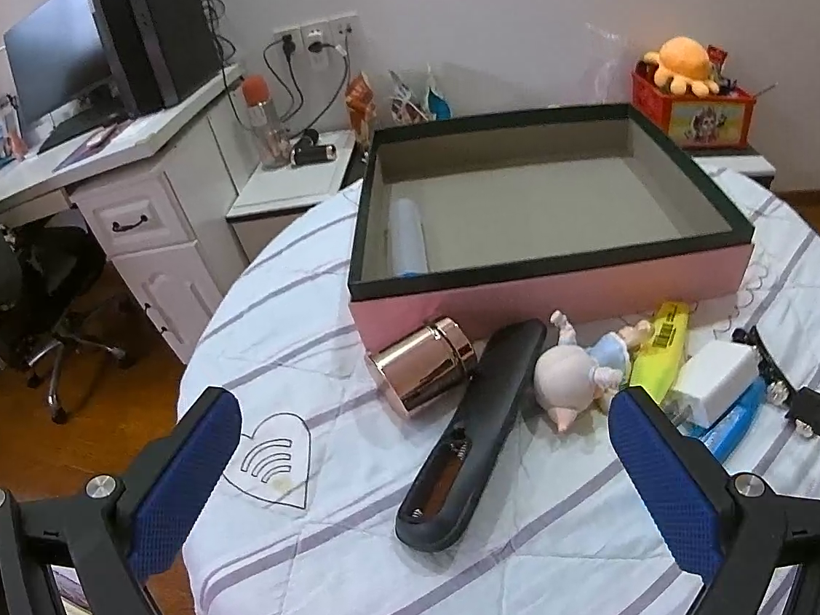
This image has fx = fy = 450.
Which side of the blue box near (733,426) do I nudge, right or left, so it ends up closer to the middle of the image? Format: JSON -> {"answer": "right"}
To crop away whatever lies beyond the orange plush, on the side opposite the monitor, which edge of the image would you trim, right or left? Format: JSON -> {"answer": "right"}
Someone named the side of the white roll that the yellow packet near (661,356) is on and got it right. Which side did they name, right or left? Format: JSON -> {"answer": "right"}
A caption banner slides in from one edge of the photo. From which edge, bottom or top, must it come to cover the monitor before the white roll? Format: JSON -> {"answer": "top"}
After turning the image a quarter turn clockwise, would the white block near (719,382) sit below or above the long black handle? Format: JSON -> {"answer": "below"}
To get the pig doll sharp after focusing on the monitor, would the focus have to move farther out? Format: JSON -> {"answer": "no"}
